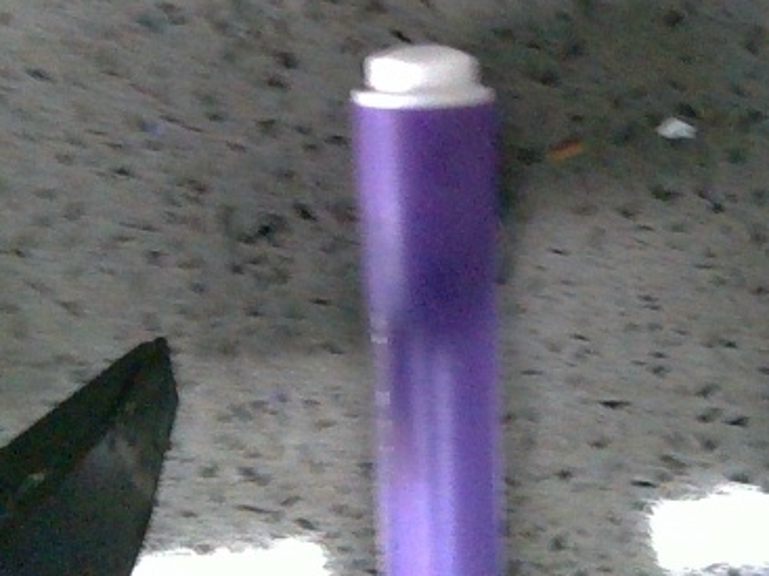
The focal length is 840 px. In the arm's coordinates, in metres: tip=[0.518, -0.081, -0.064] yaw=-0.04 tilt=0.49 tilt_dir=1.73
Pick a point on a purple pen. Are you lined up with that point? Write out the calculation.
Purple pen: pixel (424, 116)
Going straight down, the gripper lands at: (500, 378)
Offset right in the picture: about -0.008 m
Offset up in the picture: about 0.031 m
Picture right, in the arm's axes = (cos(yaw), sin(yaw)) = (cos(-0.04), sin(-0.04)) = (0.999, -0.040)
Picture up, in the arm's axes = (-sin(yaw), cos(yaw)) = (0.040, 0.999)
Move = offset right * picture right + offset up * picture up = -0.008 * (0.999, -0.040) + 0.031 * (0.040, 0.999) = (-0.007, 0.031) m
New position = tip + move = (0.518, -0.081) + (-0.007, 0.031) = (0.511, -0.050) m
Length of the move = sqrt((-0.007)^2 + 0.031^2) = 0.032 m
Lined up (within 0.02 m)? 0.032 >= 0.02, so no
